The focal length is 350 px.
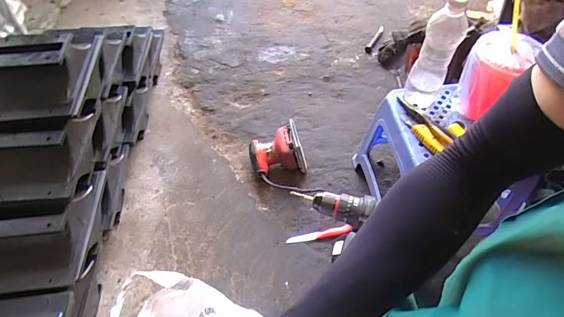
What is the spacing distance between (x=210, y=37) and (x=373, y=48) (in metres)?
0.631

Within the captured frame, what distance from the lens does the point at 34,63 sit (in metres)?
0.605

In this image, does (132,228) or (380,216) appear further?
(132,228)

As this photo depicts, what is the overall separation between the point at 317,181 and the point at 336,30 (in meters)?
0.801

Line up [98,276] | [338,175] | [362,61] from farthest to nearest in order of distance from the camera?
[362,61], [338,175], [98,276]

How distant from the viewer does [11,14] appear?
3.268 feet

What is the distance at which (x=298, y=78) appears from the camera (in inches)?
47.87

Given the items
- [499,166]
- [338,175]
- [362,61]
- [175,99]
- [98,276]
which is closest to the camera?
[499,166]

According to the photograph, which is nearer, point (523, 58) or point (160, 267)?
point (523, 58)

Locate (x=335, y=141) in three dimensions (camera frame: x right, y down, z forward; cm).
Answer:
(15.6, -5.1, 101.5)

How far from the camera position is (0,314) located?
0.559 metres

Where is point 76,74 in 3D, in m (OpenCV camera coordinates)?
(-0.389, -0.158, 0.658)

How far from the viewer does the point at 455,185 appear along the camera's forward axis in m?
0.340

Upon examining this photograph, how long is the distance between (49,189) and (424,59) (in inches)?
28.60

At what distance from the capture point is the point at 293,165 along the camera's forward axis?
3.037 feet

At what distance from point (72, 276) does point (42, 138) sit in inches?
9.63

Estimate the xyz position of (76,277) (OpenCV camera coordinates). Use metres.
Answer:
(-0.356, 0.206, 0.610)

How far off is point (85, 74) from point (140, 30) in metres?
0.397

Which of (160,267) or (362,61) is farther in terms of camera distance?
(362,61)

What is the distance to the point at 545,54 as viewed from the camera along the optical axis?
0.262 meters

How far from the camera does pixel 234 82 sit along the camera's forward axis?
1.196 metres

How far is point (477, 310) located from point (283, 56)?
1.177 m

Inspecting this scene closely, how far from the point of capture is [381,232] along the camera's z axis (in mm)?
341
